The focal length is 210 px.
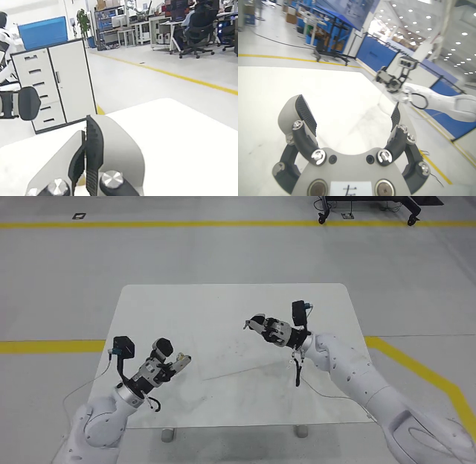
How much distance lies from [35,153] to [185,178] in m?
0.382

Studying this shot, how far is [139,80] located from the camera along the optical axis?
3.382 m

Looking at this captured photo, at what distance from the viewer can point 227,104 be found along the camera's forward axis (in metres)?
2.141

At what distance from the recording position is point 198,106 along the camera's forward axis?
220.4 cm

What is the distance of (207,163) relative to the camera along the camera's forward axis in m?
0.408

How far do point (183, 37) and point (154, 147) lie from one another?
4.200 m

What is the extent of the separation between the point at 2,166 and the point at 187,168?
453mm

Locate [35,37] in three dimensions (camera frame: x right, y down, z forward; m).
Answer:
(-0.844, -0.623, 2.140)

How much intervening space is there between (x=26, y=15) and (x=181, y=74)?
483.9cm

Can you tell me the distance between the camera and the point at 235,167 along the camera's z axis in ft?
1.276

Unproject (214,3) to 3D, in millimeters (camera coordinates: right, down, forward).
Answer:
(1563, -1557, 4126)

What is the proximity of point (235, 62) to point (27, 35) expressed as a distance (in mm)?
2741

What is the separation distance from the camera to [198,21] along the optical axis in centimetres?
408.2

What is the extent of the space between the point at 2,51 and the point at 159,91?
2.514 meters

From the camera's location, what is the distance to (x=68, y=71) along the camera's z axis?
2.136 meters

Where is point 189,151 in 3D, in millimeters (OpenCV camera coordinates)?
(141, 108, 449)

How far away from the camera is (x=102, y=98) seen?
9.741 ft

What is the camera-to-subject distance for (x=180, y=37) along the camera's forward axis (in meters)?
4.457
